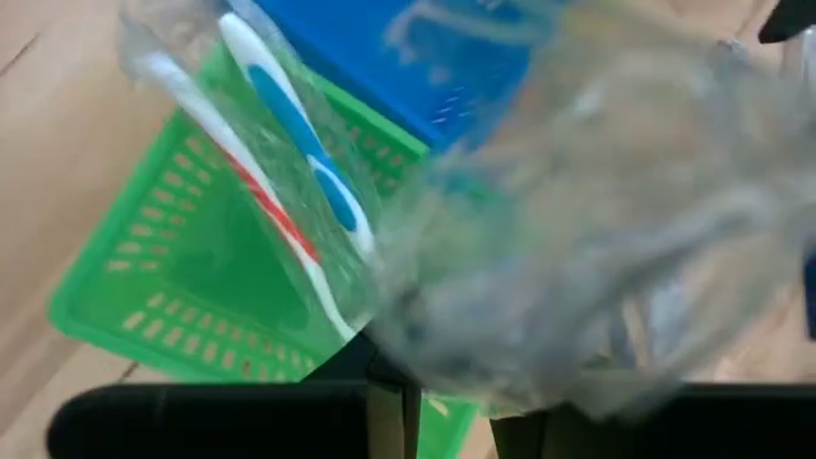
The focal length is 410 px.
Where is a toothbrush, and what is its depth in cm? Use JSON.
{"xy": [157, 64], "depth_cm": 11.9}
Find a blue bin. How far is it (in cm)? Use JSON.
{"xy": [333, 29], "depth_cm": 20.3}
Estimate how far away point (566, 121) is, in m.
0.253
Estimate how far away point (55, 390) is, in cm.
16.8
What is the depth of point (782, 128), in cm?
31.5
